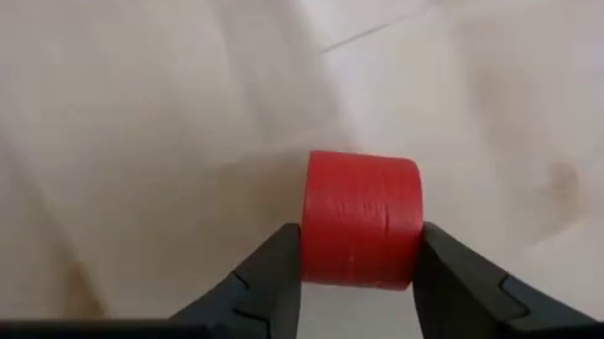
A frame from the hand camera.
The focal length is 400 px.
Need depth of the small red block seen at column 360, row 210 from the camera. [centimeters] Estimated at 9.6 cm.
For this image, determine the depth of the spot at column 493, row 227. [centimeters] I'd say 14.4 cm.
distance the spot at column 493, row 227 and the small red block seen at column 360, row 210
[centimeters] Roughly 7.5 cm in a straight line.
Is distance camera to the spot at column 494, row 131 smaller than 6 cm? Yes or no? No.
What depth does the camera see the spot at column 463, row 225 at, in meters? 0.142 m from the camera.
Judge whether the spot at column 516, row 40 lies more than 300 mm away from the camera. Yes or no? No.
